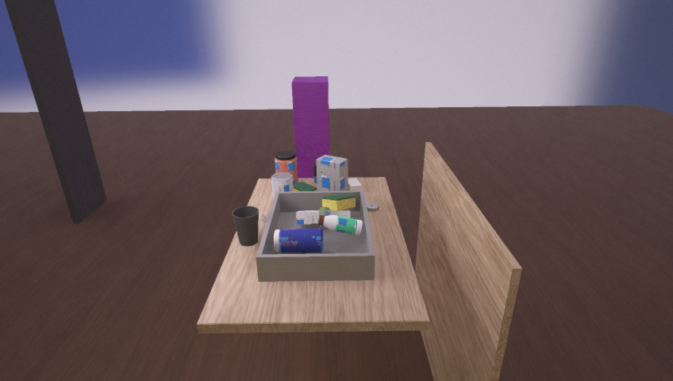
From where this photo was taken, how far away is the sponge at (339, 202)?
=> 126 cm
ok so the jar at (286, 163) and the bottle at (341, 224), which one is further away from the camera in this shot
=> the jar
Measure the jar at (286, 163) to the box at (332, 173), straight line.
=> 22 cm
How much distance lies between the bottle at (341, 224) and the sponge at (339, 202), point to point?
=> 12 cm
